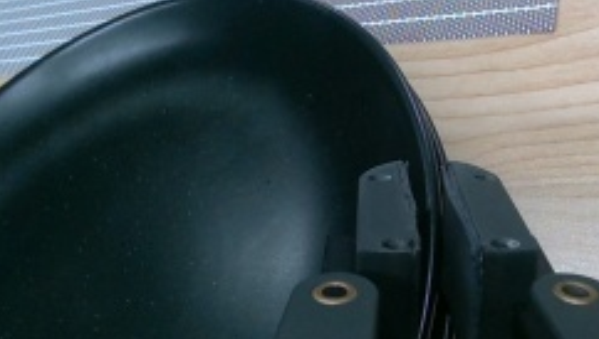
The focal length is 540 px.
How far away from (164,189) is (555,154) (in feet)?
0.437

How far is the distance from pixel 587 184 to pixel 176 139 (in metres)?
0.142

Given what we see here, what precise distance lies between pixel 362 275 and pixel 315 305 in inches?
0.45

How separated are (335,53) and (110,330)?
11.4 cm

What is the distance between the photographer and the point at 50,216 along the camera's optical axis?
21.8 centimetres

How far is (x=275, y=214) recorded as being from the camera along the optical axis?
0.560 ft

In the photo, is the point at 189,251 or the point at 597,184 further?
the point at 189,251

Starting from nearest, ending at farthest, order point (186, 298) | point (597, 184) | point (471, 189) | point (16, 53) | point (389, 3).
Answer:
point (471, 189)
point (597, 184)
point (186, 298)
point (389, 3)
point (16, 53)

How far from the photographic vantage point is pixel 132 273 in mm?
190

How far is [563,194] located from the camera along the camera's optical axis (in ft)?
0.478

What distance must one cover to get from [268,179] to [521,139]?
8.2 cm

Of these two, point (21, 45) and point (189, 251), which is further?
point (21, 45)

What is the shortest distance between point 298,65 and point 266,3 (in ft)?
0.081

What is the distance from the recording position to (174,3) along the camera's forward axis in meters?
0.210

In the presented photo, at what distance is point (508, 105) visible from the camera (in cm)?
17.1

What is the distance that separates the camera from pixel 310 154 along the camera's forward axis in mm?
171

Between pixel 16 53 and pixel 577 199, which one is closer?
pixel 577 199

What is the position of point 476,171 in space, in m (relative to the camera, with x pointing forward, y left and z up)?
(0.093, -0.032, 0.000)

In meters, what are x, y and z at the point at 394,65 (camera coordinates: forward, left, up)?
(0.129, -0.023, 0.025)

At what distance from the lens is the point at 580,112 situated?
6.18 inches

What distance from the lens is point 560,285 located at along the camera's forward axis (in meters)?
0.067

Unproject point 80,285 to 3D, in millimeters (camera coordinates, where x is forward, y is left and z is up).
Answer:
(198, 74, -40)

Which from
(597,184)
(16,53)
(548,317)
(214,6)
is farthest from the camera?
(16,53)
